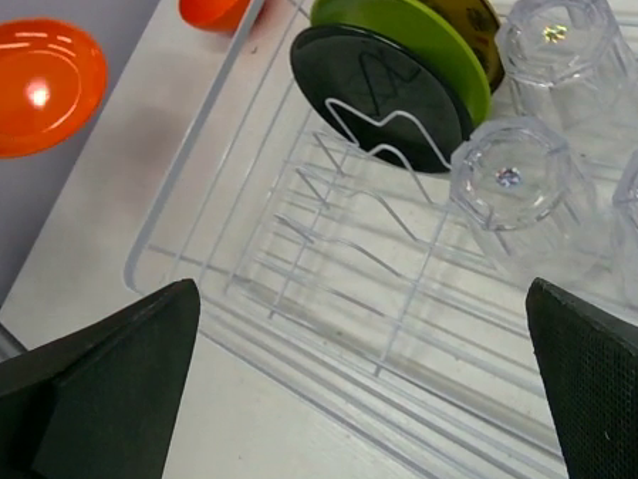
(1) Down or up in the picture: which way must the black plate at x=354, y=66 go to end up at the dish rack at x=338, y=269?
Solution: down
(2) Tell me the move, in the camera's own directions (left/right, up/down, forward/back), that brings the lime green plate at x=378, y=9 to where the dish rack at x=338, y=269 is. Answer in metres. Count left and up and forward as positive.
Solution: +0.030, -0.178, +0.106
